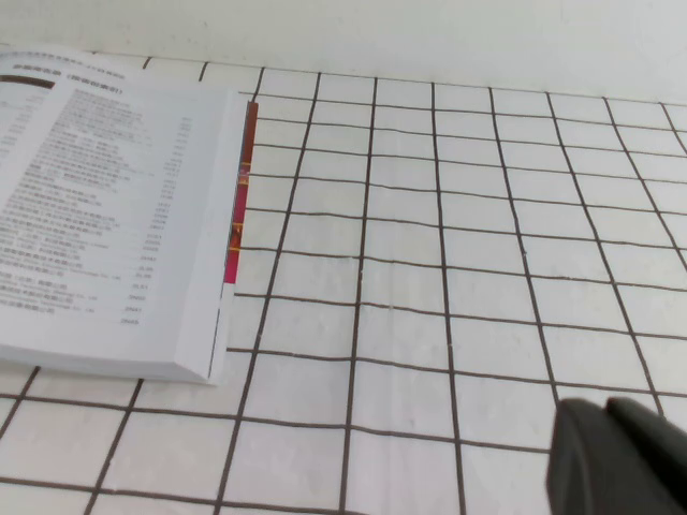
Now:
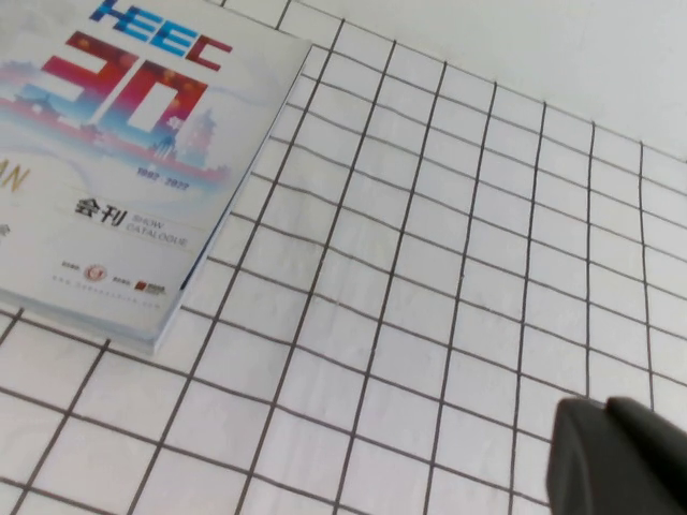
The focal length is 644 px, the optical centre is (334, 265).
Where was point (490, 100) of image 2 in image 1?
[489, 102]
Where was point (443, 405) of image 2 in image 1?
[556, 385]
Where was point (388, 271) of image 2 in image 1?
[438, 266]
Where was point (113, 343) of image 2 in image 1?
[139, 400]
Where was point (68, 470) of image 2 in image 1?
out of view
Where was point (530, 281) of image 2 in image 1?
[603, 242]
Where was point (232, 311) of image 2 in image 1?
[272, 340]
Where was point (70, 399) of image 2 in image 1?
[97, 474]
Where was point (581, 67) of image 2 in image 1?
[570, 42]
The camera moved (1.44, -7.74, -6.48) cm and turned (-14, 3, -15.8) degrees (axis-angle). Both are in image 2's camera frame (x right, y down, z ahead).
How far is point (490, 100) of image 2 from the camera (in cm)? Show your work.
Same point in image 1: (489, 102)
Lens distortion: small
Corrected for the turn = (489, 102) rotated by (14, -3, 15.8) degrees = (530, -25)
Shift in y = -25 − 100 = -125 px
Pixels from centre = -25 − 265 = -290 px
Depth = (focal length × move down − pixels from centre × move ahead) / shift = (644 × (-7.74) − (-290) × (-6.48)) / (-125) = (-4984.56 − 1879.2) / (-125) = -6863.76 / (-125) = 54.9 cm
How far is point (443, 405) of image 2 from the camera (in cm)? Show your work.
Same point in image 1: (556, 385)
Lens distortion: small
Corrected for the turn = (556, 385) rotated by (14, -3, 15.8) degrees = (496, 277)
Shift in y = 277 − 405 = -128 px
Pixels from centre = 277 − 265 = 12 px
Depth = (focal length × move down − pixels from centre × move ahead) / shift = (644 × (-7.74) − 12 × (-6.48)) / (-128) = (-4984.56 − (-77.76)) / (-128) = -4906.8 / (-128) = 38.3 cm
